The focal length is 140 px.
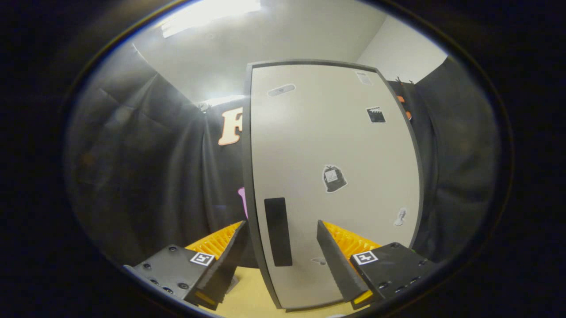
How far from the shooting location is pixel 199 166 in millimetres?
889

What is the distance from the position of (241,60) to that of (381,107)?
6.246ft

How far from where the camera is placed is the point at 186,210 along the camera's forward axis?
0.670 m

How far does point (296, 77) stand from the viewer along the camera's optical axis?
25.3 cm

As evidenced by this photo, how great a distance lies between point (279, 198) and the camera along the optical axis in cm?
20.9

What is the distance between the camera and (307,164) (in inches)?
8.60

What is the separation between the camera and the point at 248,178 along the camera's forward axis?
0.710 ft

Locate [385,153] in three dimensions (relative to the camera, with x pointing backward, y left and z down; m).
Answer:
(-0.217, -0.178, -0.023)

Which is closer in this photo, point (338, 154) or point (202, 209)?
point (338, 154)

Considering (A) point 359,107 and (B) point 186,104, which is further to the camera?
(B) point 186,104

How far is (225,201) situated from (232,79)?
1.965m

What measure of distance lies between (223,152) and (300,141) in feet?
2.686

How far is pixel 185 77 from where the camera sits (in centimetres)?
131.4

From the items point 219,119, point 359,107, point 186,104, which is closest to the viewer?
point 359,107

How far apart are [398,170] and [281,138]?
0.733ft

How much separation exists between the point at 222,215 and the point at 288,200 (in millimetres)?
817

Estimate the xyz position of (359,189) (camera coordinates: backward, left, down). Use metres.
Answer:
(-0.208, -0.116, 0.046)

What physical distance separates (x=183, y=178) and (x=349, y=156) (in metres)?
0.889

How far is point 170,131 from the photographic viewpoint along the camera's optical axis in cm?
62.0

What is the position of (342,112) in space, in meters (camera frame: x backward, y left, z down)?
(-0.234, -0.101, -0.108)

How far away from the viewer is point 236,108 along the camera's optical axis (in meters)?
0.978

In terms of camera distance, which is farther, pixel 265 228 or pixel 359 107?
pixel 359 107

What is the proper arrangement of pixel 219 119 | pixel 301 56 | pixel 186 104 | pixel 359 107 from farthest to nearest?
pixel 301 56, pixel 219 119, pixel 186 104, pixel 359 107
